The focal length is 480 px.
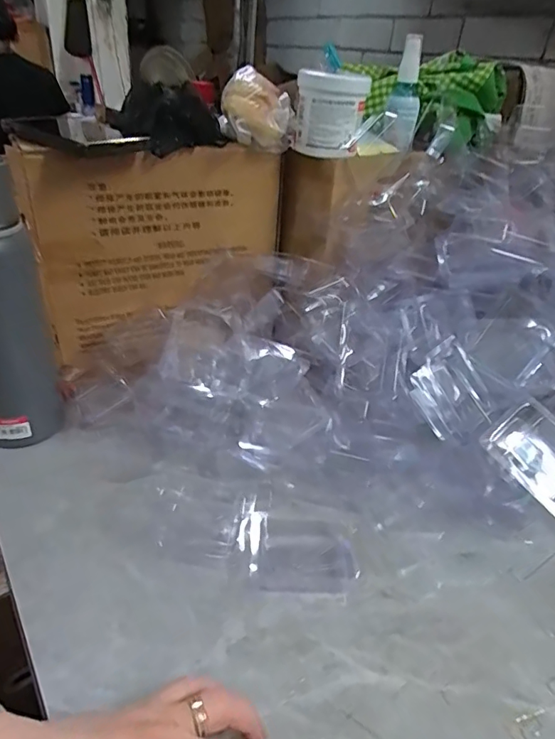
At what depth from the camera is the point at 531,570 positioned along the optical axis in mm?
420

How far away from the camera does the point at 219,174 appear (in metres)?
0.539

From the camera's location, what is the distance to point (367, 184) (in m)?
0.566

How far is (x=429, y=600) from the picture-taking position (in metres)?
0.388

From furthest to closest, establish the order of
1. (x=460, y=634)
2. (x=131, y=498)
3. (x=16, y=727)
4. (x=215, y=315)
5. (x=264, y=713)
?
(x=215, y=315), (x=131, y=498), (x=460, y=634), (x=264, y=713), (x=16, y=727)

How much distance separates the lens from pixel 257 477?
47.1cm

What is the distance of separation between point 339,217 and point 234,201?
125 mm

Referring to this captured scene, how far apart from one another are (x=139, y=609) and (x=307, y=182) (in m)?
0.470

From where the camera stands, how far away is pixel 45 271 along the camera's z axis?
0.514m

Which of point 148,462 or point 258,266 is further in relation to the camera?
point 258,266

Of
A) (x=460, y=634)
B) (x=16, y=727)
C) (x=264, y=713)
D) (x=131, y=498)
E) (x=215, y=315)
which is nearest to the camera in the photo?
(x=16, y=727)

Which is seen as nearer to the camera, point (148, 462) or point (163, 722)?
point (163, 722)

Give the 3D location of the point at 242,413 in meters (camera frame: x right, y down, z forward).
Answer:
(-0.036, 0.046, 0.502)

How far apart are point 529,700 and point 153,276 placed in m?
0.522

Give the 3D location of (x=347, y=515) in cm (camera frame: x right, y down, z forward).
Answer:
(6.6, 13.7, 45.0)

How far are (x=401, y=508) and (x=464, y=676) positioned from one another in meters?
0.146

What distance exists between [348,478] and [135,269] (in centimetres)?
33.2

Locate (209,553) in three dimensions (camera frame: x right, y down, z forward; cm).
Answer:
(-5.7, 15.6, 40.6)

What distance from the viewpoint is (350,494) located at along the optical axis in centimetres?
46.6

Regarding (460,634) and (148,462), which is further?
(148,462)

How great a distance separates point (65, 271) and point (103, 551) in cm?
29.7

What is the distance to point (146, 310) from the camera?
0.584 m

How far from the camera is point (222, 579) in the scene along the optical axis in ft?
1.276
